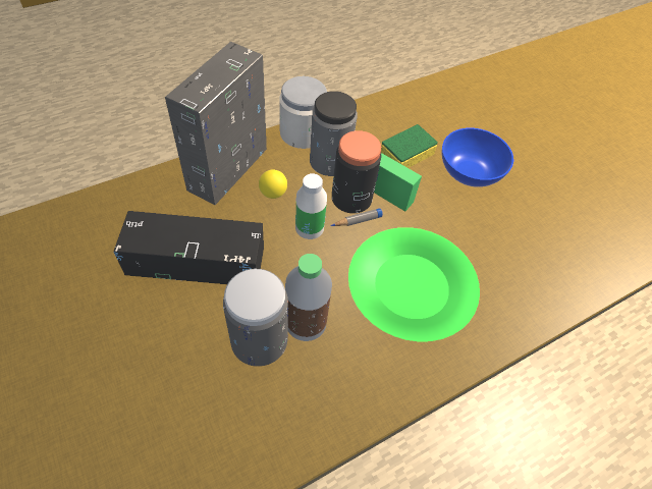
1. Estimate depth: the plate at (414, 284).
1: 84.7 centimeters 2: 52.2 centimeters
1
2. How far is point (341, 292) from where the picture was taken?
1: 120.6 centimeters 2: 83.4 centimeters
2
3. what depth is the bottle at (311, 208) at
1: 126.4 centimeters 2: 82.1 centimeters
2
